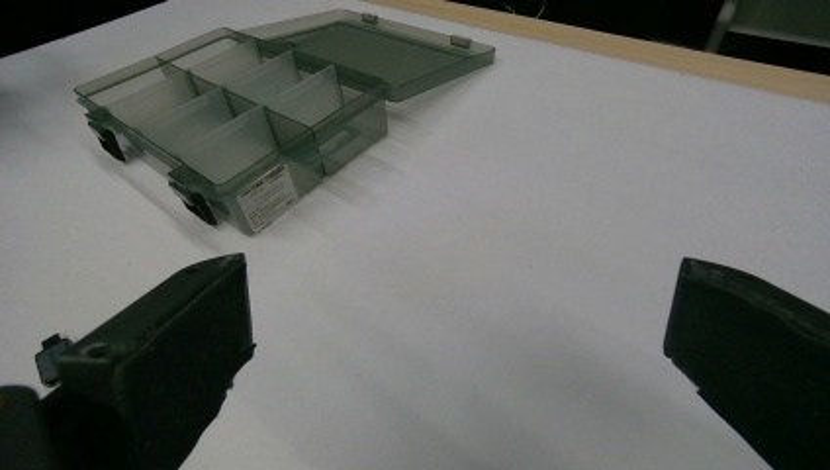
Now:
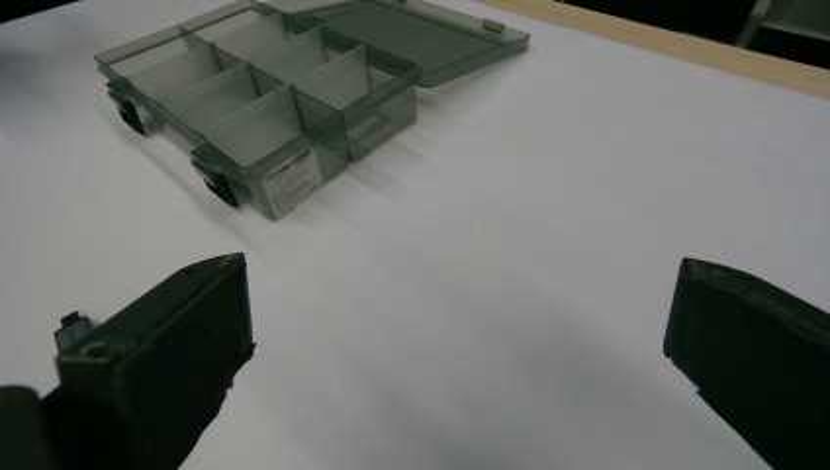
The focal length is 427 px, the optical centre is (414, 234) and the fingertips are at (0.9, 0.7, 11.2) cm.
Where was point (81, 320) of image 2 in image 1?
[62, 341]
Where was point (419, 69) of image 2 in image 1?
[387, 84]
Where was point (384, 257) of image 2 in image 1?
[360, 264]
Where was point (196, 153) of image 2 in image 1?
[173, 175]
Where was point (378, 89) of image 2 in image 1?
[347, 104]
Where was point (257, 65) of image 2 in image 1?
[231, 89]
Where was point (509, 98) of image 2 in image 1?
[477, 108]
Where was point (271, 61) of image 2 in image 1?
[245, 84]
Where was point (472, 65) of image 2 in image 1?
[439, 79]
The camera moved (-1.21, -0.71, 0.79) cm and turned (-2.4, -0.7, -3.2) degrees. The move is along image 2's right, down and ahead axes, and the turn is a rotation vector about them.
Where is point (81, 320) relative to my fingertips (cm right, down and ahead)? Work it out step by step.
Same point in image 1: (62, 341)
Lens distortion: small
Without the rotation = (62, 341) rotated by (2.4, 0.7, 3.2) degrees = (69, 302)
Disparity in y = 302 - 320 = -18 px
Pixels from centre = 302 - 234 = 68 px
Depth = (focal length × move down - pixels from centre × move ahead) / disparity = (427 × (-0.71) - 68 × 0.79) / (-18) = (-303.17 - 53.72) / (-18) = -356.89 / (-18) = 19.8 cm
Right of the camera ≈ -15.6 cm
Down from the camera ≈ 4.0 cm
From the fingertips = (right, down, depth) - fingertips = (-15.6, 4.0, 19.8) - (0.9, 0.7, 11.2) = (-16.5, 3.3, 8.6) cm
Is that point where the fingertips would close? no
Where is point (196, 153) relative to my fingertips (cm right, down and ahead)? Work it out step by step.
Same point in image 1: (173, 175)
Lens distortion: small
Without the rotation = (173, 175) rotated by (2.4, 0.7, 3.2) degrees = (182, 144)
Disparity in x = 182 - 196 = -14 px
Pixels from centre = 182 - 414 = -232 px
Depth = (focal length × move right - pixels from centre × move ahead) / disparity = (427 × (-1.21) - (-232) × 0.79) / (-14) = (-516.67 - (-183.28)) / (-14) = -333.39 / (-14) = 23.8 cm
Right of the camera = (x - centre x) × depth / focal length = (196 - 414) × 23.8 / 427 = -12.2 cm
Down from the camera = (y - centre y) × depth / focal length = (153 - 234) × 23.8 / 427 = -4.5 cm
From the fingertips = (right, down, depth) - fingertips = (-12.2, -4.5, 23.8) - (0.9, 0.7, 11.2) = (-13.1, -5.2, 12.6) cm
Is that point where the fingertips would close? no
